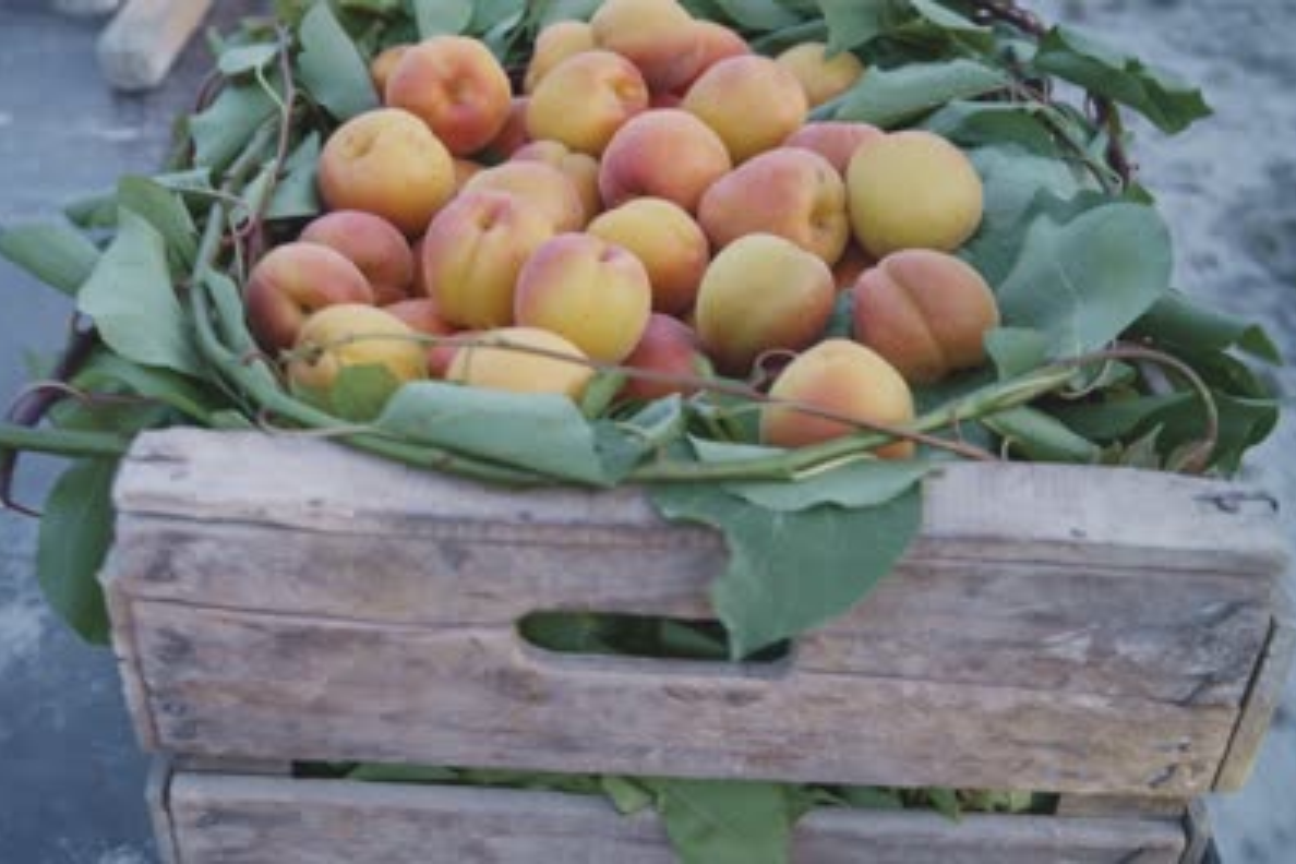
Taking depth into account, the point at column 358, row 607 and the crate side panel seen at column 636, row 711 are 9.3 centimetres apart.
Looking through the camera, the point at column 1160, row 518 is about 66.1 centimetres away.
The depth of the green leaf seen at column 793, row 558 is 65.0 centimetres.
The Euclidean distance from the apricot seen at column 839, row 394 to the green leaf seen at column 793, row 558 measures 6.7 centimetres.
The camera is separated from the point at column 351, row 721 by 71.0 centimetres.
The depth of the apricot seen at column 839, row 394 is 69.4 centimetres.
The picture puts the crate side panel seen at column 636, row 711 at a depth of 70.3 centimetres.
